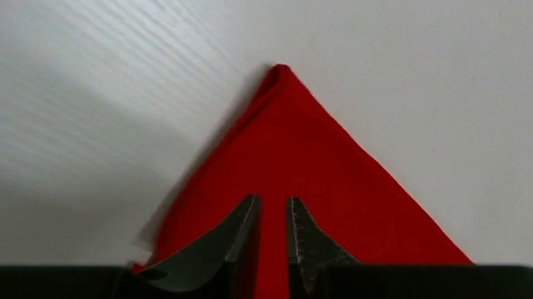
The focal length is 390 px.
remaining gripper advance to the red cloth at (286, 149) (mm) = 62
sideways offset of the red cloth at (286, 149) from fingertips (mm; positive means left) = -5
